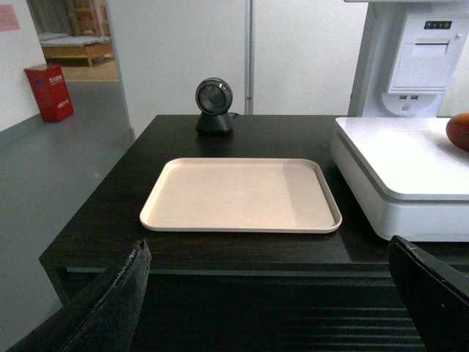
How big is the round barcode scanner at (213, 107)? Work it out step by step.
Actual size ≈ 13.6 cm
Opposite edges: (213, 78), (214, 134)
Apparent size = √((214 - 213)² + (134 - 78)²) = 56 px
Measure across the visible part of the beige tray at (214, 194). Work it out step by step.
Actual size ≈ 30.3 cm
Opposite edges: (150, 193), (332, 196)
Apparent size = √((332 - 150)² + (196 - 193)²) = 182 px
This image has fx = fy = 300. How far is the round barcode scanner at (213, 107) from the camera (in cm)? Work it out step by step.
Depth = focal length × actual size / apparent size = 300 × 13.6 / 56 = 72.9 cm
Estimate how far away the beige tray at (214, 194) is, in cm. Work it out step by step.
Depth = focal length × actual size / apparent size = 300 × 30.3 / 182 = 49.9 cm
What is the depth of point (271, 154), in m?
0.651
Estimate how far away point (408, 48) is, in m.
0.566
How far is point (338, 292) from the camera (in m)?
0.388
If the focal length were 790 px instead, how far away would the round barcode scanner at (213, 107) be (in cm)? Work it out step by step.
Depth = focal length × actual size / apparent size = 790 × 13.6 / 56 = 191.9 cm
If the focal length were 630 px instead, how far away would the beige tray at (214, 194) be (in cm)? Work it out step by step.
Depth = focal length × actual size / apparent size = 630 × 30.3 / 182 = 104.9 cm
